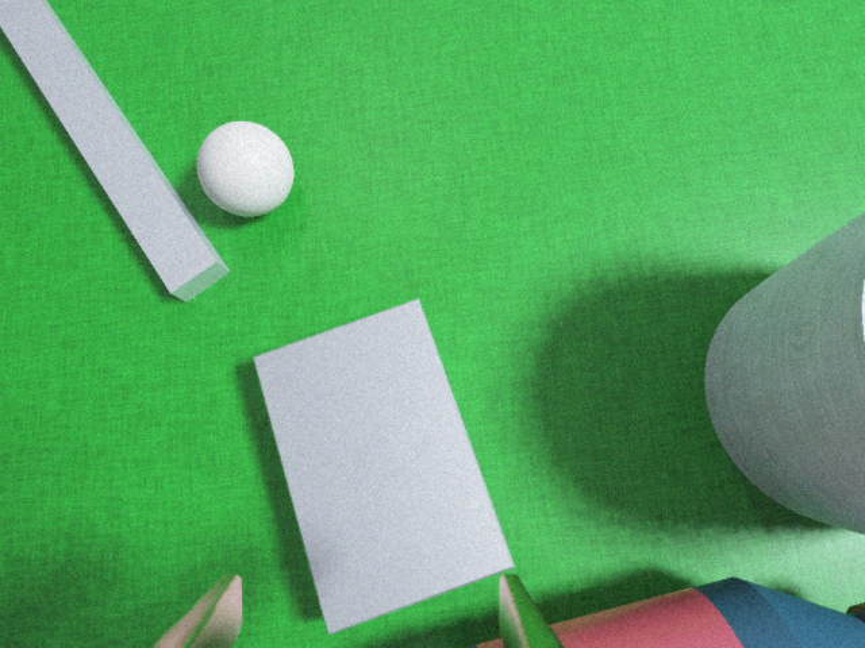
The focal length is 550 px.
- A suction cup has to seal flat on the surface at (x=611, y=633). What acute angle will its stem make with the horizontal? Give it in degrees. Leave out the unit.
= 21
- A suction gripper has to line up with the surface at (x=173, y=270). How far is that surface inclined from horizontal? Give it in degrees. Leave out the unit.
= 0
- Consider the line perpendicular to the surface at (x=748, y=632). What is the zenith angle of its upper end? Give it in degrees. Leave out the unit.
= 48
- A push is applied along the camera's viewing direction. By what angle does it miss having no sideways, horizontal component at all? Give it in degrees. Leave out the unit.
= 14
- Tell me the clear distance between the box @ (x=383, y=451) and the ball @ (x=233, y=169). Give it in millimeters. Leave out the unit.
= 66
